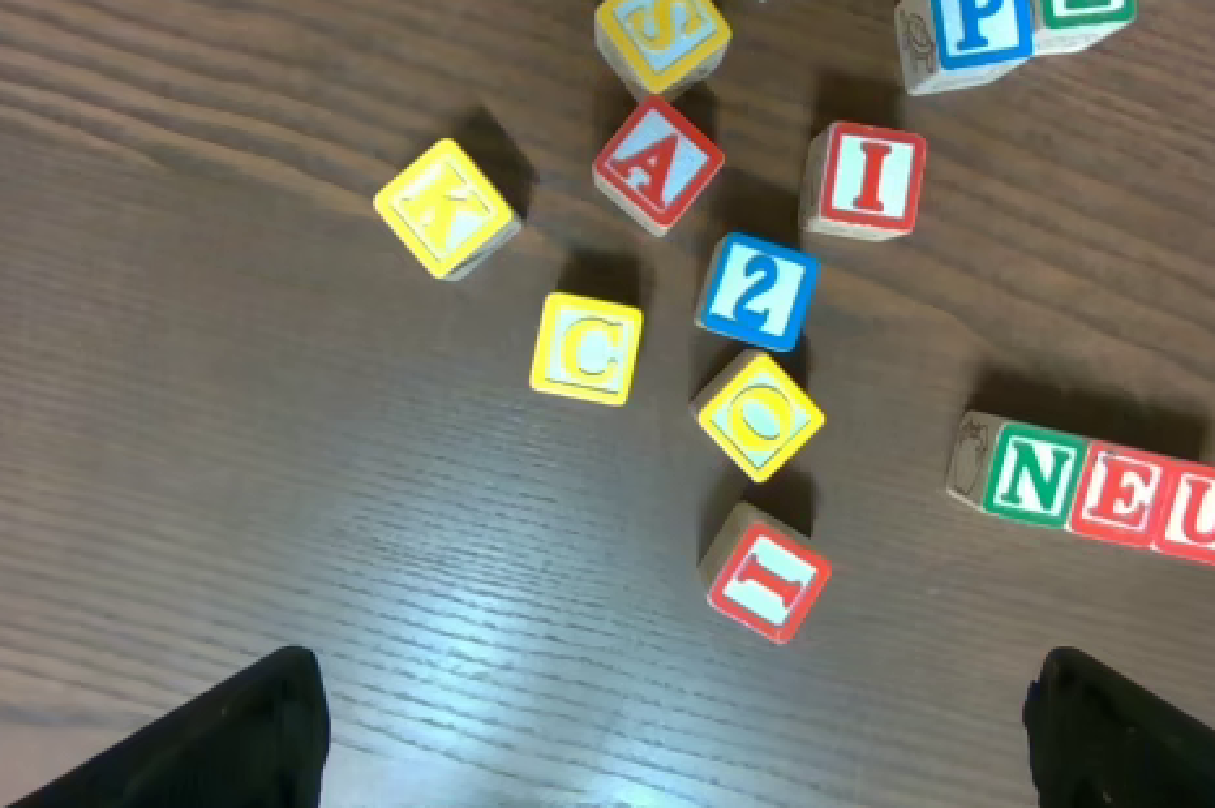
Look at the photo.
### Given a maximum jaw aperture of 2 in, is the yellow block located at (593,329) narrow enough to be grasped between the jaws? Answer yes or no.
Yes

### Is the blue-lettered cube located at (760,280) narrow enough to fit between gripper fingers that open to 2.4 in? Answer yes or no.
Yes

